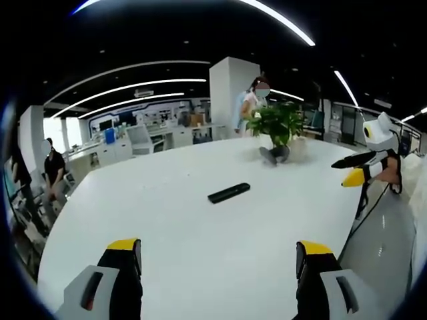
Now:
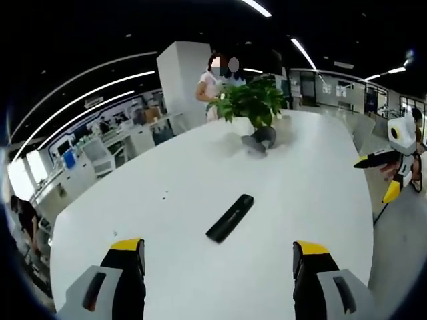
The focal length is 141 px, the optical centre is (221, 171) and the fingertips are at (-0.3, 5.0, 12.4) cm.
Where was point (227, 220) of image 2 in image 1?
[226, 193]
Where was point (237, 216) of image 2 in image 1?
[234, 193]
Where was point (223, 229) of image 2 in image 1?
[220, 196]
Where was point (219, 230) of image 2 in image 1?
[217, 197]
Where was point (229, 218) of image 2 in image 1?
[228, 192]
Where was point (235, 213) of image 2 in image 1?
[234, 191]
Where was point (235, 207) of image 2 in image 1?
[235, 187]
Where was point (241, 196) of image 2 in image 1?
[242, 183]
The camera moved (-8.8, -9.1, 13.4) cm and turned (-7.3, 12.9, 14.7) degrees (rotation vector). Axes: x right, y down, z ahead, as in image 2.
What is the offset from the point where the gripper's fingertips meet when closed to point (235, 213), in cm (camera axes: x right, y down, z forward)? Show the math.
Match in image 1: (234, 191)
Lens distortion: small
Corrected for the turn = (234, 191) rotated by (7.3, -12.9, -14.7) degrees = (205, 173)
Shift in y = 173 − 213 = -40 px
Pixels from centre = 173 − 171 = 2 px
Depth = (focal length × move down − pixels from centre × move ahead) ÷ shift = (141 × (-9.1) − 2 × 13.4) ÷ (-40) = (-1283.1 − 26.8) ÷ (-40) = -1309.9 ÷ (-40) = 32.7 cm
Right of the camera ≈ 3.6 cm
Down from the camera ≈ 10.1 cm
Offset = (right, down, depth) − fingertips = (3.6, 10.1, 32.7) − (-0.3, 5.0, 12.4) = (3.9, 5.1, 20.3) cm
Between the fingers? no
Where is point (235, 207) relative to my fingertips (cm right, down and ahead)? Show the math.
Match in image 1: (235, 187)
Lens distortion: small
Corrected for the turn = (235, 187) rotated by (7.3, -12.9, -14.7) degrees = (205, 169)
Shift in y = 169 − 207 = -38 px
Pixels from centre = 169 − 171 = -2 px
Depth = (focal length × move down − pixels from centre × move ahead) ÷ shift = (141 × (-9.1) − (-2) × 13.4) ÷ (-38) = (-1283.1 − (-26.8)) ÷ (-38) = -1256.3 ÷ (-38) = 33.1 cm
Right of the camera ≈ 3.4 cm
Down from the camera ≈ 8.6 cm
Offset = (right, down, depth) − fingertips = (3.4, 8.6, 33.1) − (-0.3, 5.0, 12.4) = (3.7, 3.6, 20.7) cm
Between the fingers? no
